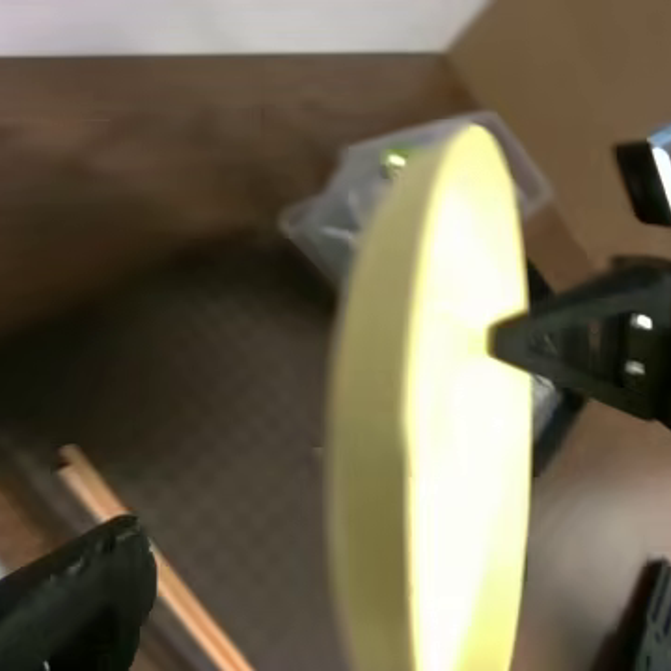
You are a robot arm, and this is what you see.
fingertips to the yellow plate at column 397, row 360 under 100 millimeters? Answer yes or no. Yes.
